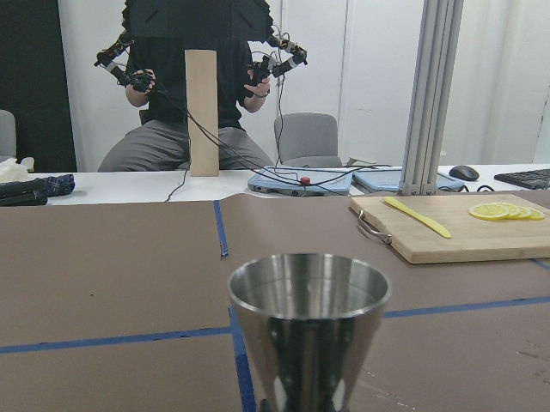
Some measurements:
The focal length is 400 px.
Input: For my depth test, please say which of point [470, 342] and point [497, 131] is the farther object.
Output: point [497, 131]
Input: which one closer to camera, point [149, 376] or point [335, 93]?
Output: point [149, 376]
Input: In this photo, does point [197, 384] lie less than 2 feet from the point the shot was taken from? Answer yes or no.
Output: yes
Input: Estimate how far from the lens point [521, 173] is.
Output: 4.6 feet
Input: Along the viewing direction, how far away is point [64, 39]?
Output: 7.4 feet
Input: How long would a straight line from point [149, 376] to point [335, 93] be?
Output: 8.5 feet
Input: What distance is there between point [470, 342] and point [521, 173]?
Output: 4.2 feet
